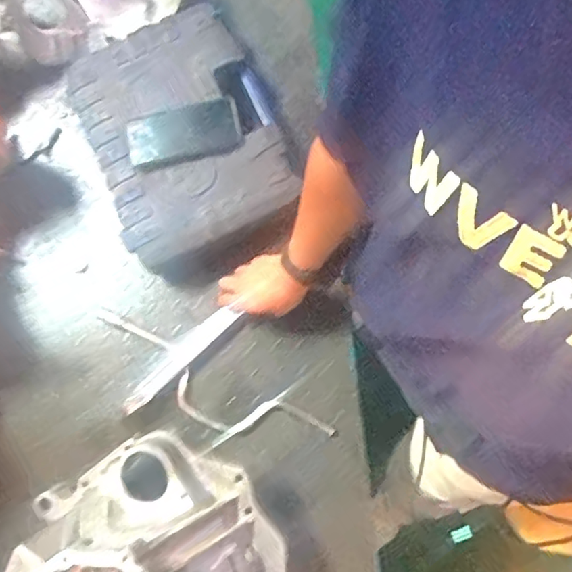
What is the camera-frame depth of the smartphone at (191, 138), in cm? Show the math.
Edge pixels: (127, 147), (240, 121)
Real size across the view ≈ 17.2 cm
Size in pixels = √((240 − 127)² + (147 − 121)²) = 116 px
Focal length ≈ 540 px
Distance from the camera = focal length × real size / size in pixels = 540 × 17.2 / 116 = 80.1 cm
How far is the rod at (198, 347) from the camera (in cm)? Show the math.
Edge pixels: (98, 315), (336, 435)
Real size across the view ≈ 39.9 cm
Size in pixels = √((336 − 98)² + (435 − 315)²) = 267 px
Distance from the camera = focal length × real size / size in pixels = 540 × 39.9 / 267 = 80.7 cm
